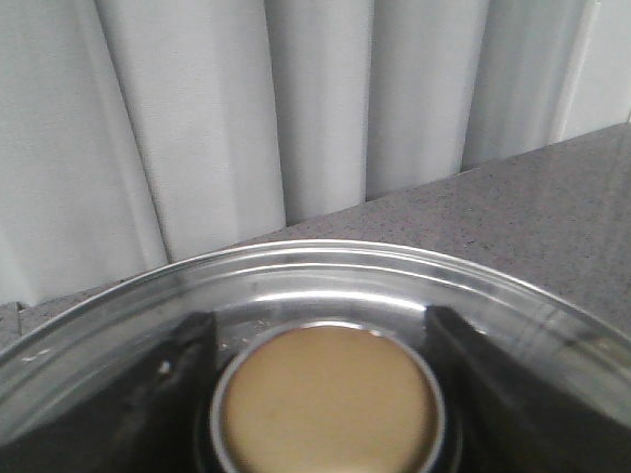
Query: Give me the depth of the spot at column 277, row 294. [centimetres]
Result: 21.4
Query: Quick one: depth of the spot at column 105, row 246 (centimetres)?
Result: 41.6
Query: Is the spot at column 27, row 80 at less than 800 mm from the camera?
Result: Yes
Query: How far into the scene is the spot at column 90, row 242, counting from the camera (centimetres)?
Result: 40.9
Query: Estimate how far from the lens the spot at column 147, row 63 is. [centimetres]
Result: 36.2
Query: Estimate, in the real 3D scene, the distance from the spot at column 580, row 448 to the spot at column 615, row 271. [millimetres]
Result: 387
